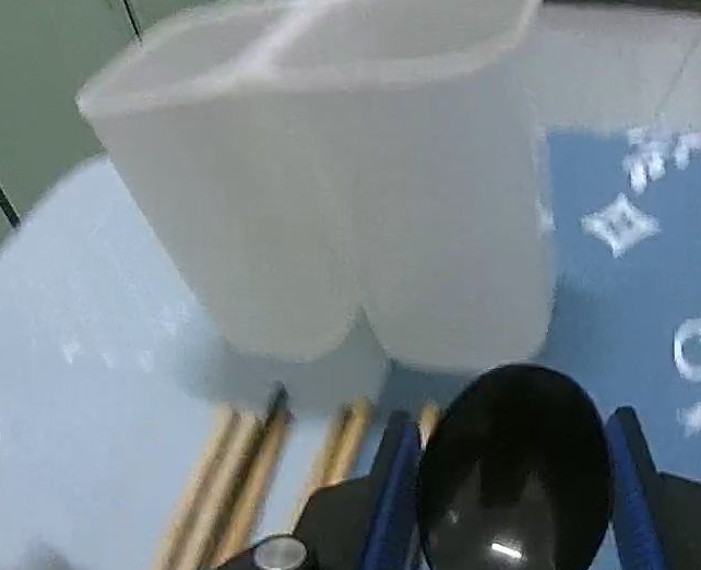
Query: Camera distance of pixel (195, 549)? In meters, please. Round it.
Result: 0.21 m
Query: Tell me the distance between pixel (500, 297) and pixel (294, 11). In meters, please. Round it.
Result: 0.12 m
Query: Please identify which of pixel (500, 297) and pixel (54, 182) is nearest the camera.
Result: Pixel (500, 297)
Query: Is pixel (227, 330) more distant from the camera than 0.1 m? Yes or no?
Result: Yes
